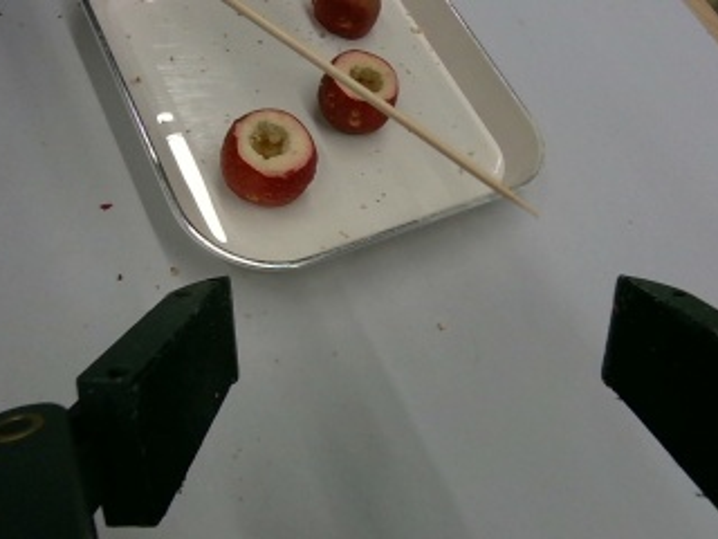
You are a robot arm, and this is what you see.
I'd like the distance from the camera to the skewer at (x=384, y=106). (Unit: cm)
17.4 centimetres
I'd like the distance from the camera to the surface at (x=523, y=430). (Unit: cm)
16.5 centimetres
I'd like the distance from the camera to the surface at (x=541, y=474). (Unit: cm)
15.9 centimetres
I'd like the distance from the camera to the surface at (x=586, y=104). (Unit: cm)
25.5 centimetres
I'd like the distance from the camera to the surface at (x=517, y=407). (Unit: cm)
16.7 centimetres
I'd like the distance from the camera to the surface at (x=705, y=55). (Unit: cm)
32.3 centimetres
